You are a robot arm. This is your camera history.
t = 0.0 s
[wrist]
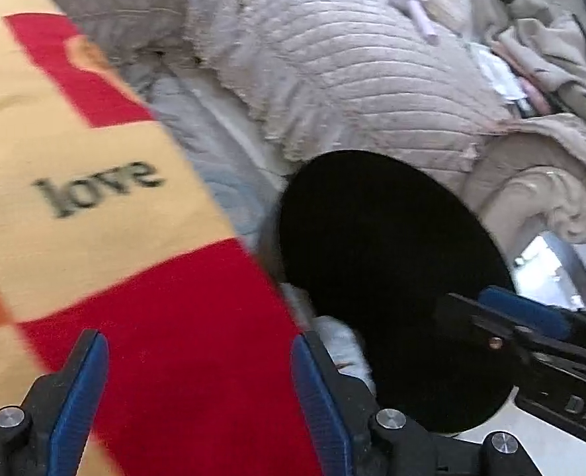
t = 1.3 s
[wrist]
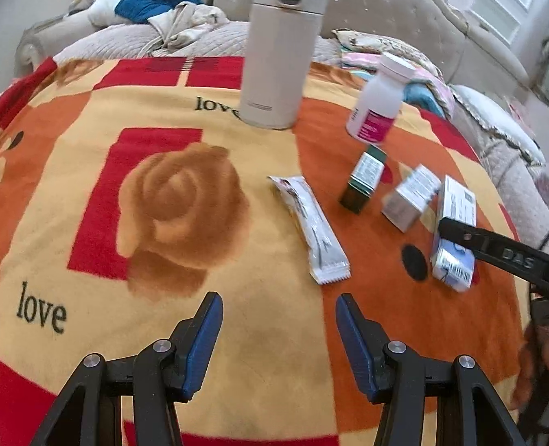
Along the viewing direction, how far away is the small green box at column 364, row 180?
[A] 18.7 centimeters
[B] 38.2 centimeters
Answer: [A] 18.7 centimeters
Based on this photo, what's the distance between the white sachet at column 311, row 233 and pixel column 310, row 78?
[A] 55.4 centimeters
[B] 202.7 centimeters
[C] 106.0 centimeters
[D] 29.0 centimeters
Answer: [D] 29.0 centimeters
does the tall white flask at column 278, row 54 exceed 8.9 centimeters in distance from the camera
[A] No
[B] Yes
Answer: [B] Yes
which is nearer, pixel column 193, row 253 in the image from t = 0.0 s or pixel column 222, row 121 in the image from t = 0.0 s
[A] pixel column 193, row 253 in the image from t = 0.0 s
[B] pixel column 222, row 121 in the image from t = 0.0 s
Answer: [A] pixel column 193, row 253 in the image from t = 0.0 s
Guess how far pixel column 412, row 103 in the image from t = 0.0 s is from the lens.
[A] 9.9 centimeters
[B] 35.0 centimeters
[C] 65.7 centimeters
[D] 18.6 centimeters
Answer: [C] 65.7 centimeters
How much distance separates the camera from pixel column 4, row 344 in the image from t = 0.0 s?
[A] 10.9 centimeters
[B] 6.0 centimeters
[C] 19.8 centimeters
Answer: [A] 10.9 centimeters
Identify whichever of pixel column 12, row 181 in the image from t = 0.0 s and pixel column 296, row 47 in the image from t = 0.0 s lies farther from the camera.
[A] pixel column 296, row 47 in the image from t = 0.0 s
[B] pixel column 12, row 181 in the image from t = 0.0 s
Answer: [A] pixel column 296, row 47 in the image from t = 0.0 s
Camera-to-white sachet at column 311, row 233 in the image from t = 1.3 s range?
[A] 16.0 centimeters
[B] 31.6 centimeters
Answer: [A] 16.0 centimeters
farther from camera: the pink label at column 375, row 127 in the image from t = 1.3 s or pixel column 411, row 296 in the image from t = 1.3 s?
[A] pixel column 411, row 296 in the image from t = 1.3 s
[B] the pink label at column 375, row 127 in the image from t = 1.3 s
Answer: [B] the pink label at column 375, row 127 in the image from t = 1.3 s
